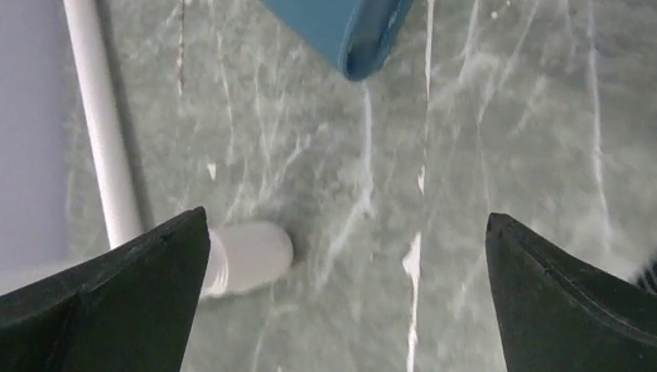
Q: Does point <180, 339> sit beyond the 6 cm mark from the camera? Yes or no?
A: Yes
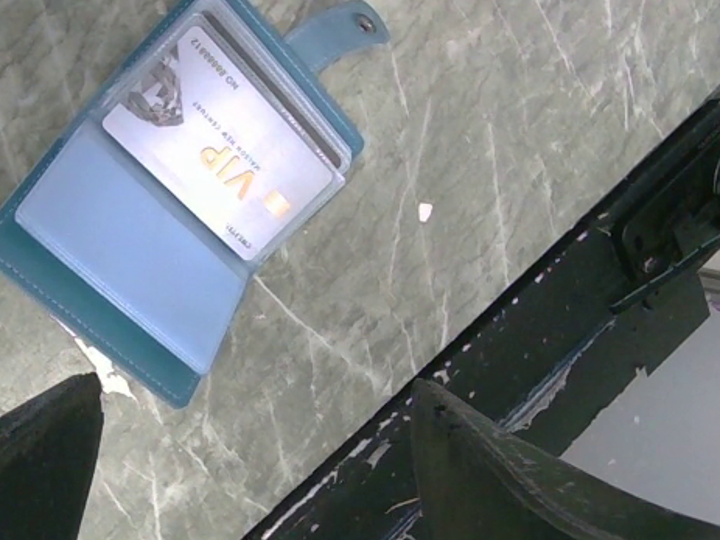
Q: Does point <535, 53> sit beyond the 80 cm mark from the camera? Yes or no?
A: No
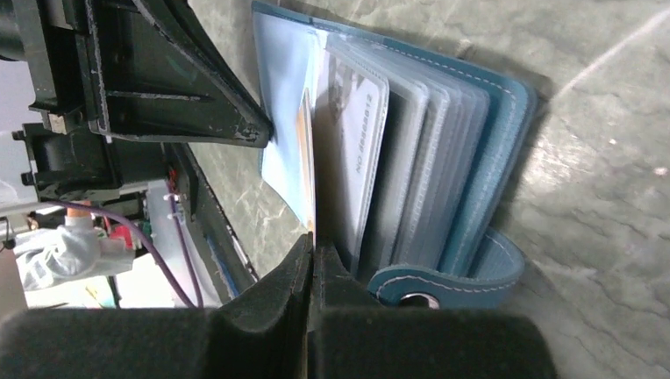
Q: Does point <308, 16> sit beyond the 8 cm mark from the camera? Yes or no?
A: Yes
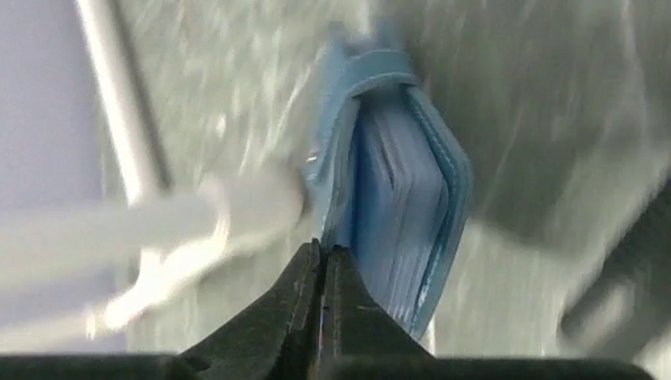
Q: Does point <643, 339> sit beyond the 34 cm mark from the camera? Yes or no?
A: No
